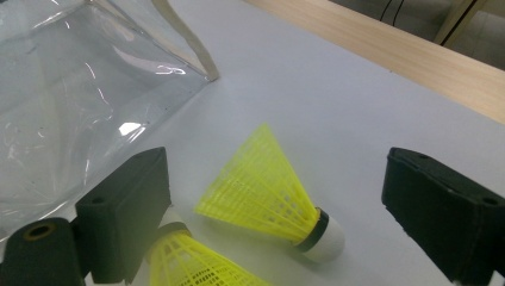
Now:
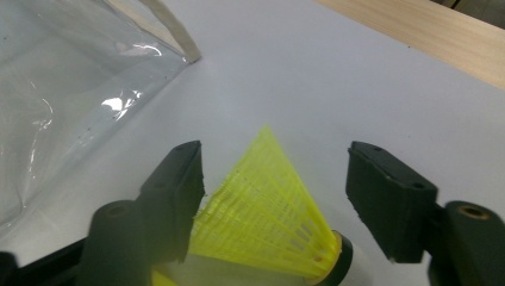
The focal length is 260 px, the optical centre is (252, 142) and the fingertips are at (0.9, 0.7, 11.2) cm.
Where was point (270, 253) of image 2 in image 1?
[265, 217]
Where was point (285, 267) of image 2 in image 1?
[275, 229]
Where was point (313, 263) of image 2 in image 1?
[299, 228]
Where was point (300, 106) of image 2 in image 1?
[301, 116]
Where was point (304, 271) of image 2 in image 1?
[290, 233]
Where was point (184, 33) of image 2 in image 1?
[208, 58]
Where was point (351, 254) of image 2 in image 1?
[327, 222]
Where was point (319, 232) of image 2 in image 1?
[307, 208]
